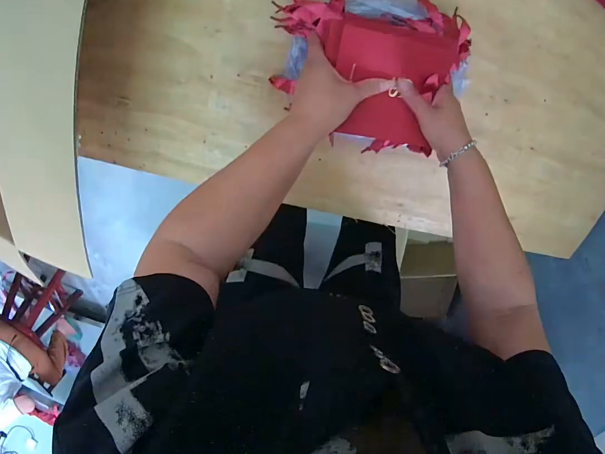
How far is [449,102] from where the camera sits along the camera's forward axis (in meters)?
0.387

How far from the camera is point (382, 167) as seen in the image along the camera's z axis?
61.8cm

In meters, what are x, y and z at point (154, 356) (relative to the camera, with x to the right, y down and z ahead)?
(-0.095, 0.086, 0.197)

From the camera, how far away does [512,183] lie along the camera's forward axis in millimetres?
603

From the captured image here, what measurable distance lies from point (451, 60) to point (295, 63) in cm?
22.1

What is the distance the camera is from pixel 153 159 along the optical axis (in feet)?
2.015

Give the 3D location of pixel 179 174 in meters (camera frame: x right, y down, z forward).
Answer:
(-0.241, -0.099, 0.634)

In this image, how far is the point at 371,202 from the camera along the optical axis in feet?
2.193

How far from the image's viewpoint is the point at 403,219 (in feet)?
2.252

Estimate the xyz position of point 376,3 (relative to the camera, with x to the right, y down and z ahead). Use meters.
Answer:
(0.103, -0.304, 0.390)

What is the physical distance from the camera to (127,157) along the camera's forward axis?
2.040 feet

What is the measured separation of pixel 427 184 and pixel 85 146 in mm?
708

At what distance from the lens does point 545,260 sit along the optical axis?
802mm

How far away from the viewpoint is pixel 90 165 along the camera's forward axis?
122.9cm

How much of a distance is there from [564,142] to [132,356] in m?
0.770

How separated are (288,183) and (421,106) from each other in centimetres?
19.1
